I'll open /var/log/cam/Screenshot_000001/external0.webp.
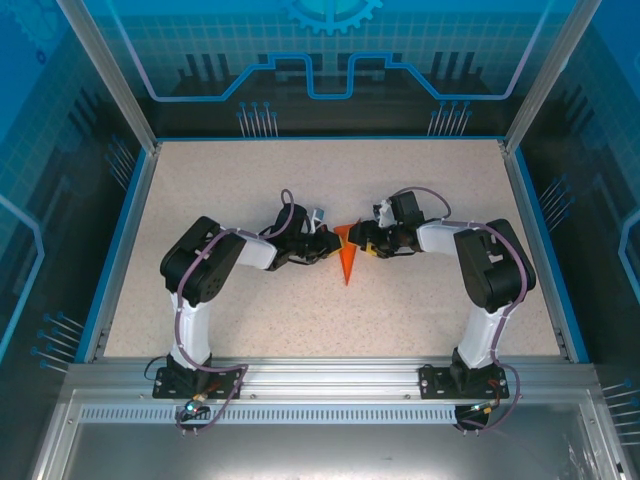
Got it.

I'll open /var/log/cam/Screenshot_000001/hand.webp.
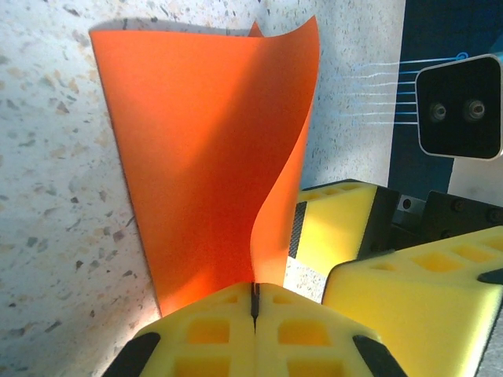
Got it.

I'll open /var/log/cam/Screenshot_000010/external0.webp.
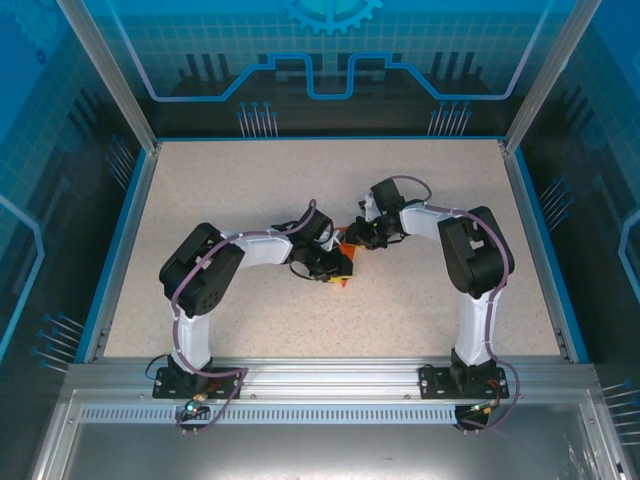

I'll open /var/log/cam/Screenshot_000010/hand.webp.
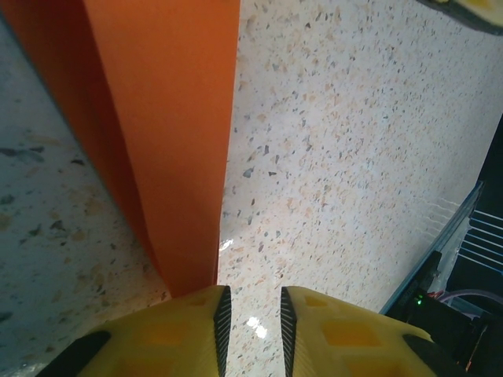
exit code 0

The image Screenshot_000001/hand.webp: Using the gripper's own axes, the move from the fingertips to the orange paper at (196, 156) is 0.7 inches left, 1.5 inches up and 0.9 inches forward.
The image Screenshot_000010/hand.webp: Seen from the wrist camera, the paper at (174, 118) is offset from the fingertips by 0.8 inches left.
